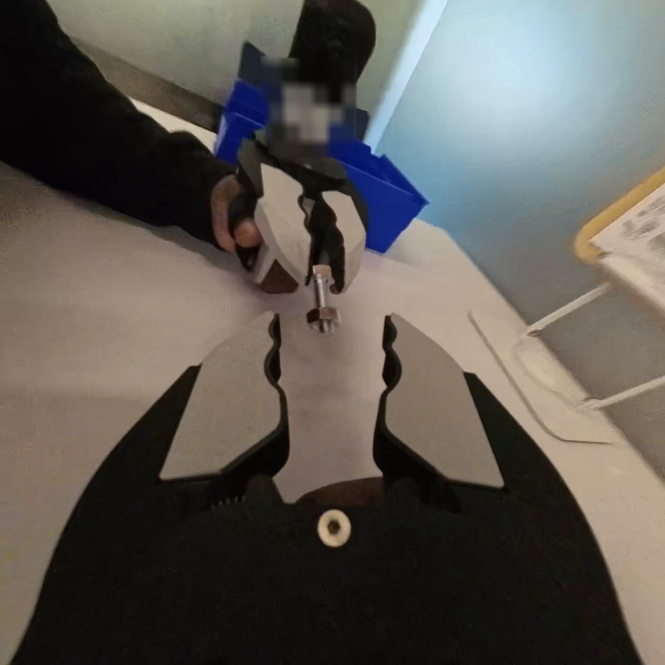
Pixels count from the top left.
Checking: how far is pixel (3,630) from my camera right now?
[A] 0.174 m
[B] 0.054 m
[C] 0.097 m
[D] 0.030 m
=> [C]
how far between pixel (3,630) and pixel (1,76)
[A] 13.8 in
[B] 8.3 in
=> [A]
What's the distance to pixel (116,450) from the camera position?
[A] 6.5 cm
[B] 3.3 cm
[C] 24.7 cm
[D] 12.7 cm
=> [A]
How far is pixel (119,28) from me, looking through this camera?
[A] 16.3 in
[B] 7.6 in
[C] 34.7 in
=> [C]
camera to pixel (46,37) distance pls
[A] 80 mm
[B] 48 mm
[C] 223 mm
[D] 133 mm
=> [C]
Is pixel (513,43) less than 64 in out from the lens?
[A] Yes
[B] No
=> [A]
